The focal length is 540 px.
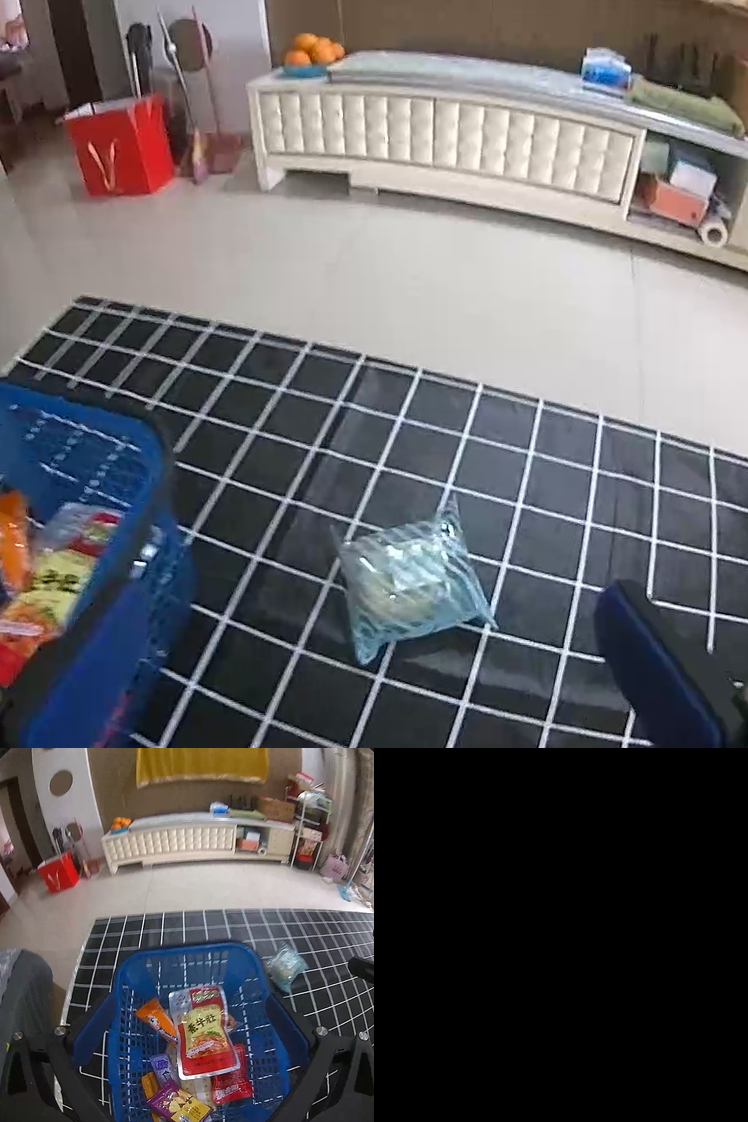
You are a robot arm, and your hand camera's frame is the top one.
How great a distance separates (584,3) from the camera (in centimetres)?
122.8

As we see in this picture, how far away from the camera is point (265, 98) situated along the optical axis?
1.462 meters

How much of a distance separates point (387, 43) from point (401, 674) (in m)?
1.834

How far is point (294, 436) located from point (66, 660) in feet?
1.067

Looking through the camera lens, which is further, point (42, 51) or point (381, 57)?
point (42, 51)

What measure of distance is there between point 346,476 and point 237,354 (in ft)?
0.541

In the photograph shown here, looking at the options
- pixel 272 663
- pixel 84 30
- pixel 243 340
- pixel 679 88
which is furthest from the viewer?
pixel 84 30

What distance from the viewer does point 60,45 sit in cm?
257.6

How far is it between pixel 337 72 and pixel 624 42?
34.37 inches

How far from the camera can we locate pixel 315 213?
155.6 cm

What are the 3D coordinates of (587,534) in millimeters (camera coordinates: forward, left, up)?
(328, -145, -106)

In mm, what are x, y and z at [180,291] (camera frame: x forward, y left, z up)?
(1314, 501, 222)

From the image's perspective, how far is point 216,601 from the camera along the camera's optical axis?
0.990 ft

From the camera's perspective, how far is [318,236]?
1456 mm

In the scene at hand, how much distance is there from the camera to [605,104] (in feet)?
3.792

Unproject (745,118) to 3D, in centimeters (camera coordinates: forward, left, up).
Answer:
(105.9, -99.5, 72.5)

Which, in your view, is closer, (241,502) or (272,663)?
(272,663)

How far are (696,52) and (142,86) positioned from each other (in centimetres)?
194.3

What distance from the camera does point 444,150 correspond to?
55.79 inches

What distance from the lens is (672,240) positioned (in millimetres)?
1333

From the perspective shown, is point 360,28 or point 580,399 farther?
point 360,28

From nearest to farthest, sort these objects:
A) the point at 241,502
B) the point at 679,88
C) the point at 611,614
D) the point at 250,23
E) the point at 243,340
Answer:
the point at 611,614, the point at 241,502, the point at 243,340, the point at 679,88, the point at 250,23

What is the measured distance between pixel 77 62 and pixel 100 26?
1.047 ft
